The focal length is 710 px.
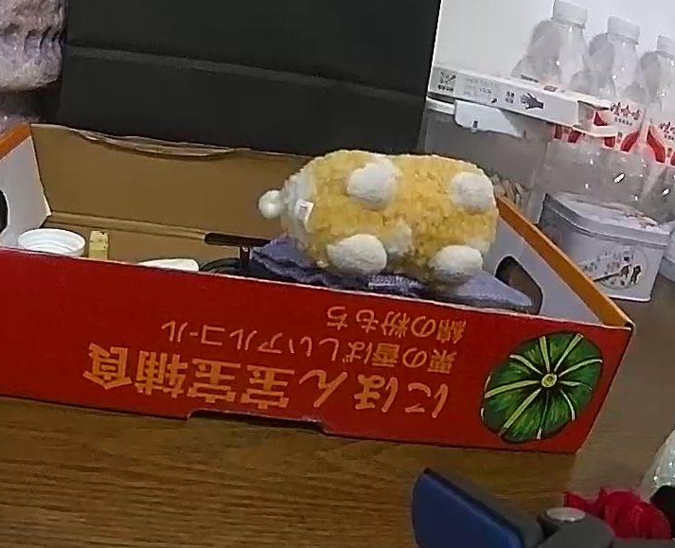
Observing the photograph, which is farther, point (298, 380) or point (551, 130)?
point (551, 130)

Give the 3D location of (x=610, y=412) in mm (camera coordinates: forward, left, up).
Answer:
(379, -159, -76)

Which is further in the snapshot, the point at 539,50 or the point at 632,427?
the point at 539,50

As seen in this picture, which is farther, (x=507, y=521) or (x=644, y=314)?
(x=644, y=314)

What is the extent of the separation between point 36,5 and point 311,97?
7.92 inches

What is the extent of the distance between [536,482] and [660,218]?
1.456ft

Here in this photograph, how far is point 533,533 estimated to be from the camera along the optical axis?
104mm

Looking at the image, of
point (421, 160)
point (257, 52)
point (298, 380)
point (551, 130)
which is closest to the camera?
point (298, 380)

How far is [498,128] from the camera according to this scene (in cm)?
51.0

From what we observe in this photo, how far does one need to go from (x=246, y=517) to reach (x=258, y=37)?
33.1 centimetres

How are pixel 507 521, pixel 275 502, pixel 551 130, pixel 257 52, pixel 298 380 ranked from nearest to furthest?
1. pixel 507 521
2. pixel 275 502
3. pixel 298 380
4. pixel 257 52
5. pixel 551 130

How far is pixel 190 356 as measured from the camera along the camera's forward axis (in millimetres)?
276

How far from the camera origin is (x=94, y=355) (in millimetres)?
271

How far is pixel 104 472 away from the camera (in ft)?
0.82

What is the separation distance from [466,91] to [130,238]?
26.7cm

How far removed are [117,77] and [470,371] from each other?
31.0cm

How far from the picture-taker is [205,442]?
0.28 meters

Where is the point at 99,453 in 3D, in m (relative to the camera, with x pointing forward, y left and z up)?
(0.259, 0.092, -0.071)

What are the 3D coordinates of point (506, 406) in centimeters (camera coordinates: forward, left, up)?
(30.9, -7.8, -5.8)

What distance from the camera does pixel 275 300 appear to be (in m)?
0.27

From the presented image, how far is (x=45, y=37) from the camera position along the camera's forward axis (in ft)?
1.45

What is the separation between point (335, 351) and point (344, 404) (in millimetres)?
27

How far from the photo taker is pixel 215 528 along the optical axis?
9.36 inches
